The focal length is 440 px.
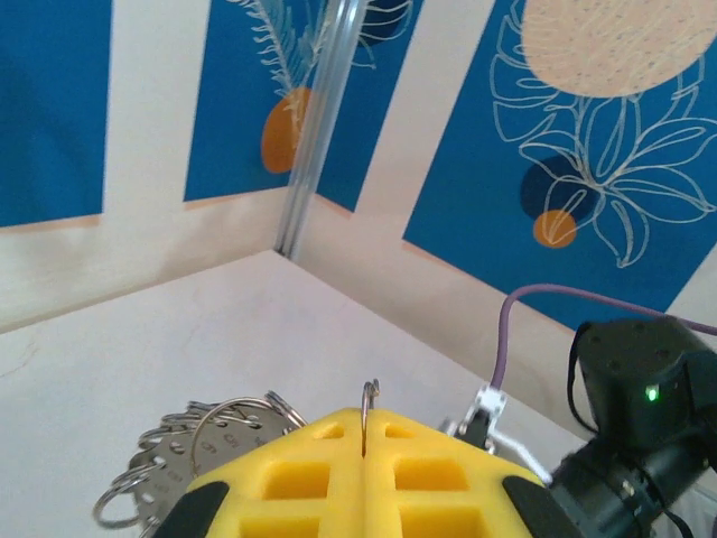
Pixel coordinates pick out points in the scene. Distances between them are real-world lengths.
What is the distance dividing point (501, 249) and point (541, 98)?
0.785ft

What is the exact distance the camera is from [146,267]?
2.197 ft

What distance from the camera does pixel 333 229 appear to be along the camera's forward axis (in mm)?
896

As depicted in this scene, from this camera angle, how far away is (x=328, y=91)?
2.641 feet

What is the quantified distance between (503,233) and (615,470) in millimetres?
489

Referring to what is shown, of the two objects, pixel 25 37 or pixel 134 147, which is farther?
pixel 134 147

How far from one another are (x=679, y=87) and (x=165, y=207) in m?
0.723

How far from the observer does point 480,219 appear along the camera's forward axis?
74.0 centimetres

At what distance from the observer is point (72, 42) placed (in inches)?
17.69

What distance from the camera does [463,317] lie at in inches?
31.37

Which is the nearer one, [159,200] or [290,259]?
[159,200]

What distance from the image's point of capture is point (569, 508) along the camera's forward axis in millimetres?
267

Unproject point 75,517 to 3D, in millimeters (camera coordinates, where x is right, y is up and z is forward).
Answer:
(-241, -211, 370)

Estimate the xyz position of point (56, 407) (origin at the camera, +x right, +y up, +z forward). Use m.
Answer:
(-0.314, -0.144, 0.452)

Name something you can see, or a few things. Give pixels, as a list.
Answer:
- keyring (185,454)

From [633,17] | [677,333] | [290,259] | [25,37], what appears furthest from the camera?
[290,259]

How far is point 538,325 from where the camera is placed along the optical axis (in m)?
0.732

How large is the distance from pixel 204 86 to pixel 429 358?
537mm
